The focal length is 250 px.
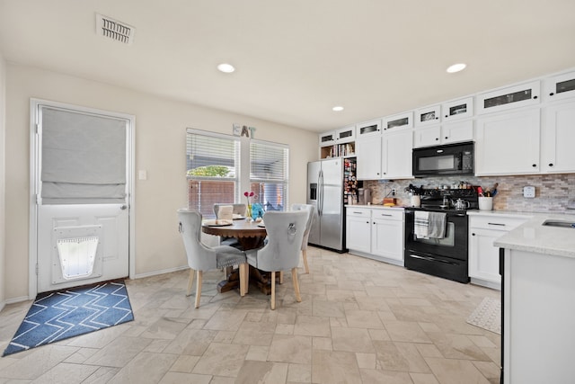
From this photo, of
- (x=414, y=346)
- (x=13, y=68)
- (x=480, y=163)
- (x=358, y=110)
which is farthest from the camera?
(x=358, y=110)

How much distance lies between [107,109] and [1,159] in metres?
1.08

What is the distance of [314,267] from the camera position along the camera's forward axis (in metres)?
3.63

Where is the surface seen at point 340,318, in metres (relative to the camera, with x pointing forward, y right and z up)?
(2.19, 0.47, -1.13)

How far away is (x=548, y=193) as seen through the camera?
2.85m

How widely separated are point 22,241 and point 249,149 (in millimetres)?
2946

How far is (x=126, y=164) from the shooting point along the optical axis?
309 centimetres

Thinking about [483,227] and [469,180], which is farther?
[469,180]

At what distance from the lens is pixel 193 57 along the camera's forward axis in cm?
236

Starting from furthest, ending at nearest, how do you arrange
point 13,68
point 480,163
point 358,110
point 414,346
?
point 358,110, point 480,163, point 13,68, point 414,346

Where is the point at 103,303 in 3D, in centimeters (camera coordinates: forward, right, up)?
(245, -184, -111)

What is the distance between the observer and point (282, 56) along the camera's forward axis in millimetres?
2326

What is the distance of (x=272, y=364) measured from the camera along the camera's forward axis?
161cm

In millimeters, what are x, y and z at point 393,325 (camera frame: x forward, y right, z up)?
(2080, 903, -1136)

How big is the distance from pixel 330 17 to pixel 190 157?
2.63 meters

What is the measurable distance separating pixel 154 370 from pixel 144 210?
7.02 feet

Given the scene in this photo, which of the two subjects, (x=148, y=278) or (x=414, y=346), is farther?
(x=148, y=278)

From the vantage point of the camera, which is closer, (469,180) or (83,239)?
(83,239)

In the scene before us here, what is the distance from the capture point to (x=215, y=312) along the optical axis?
228cm

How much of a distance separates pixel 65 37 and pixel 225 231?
83.7 inches

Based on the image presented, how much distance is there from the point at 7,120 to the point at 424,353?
4242 millimetres

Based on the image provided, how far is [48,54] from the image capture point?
2.31m

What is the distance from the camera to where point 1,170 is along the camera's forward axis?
2312mm
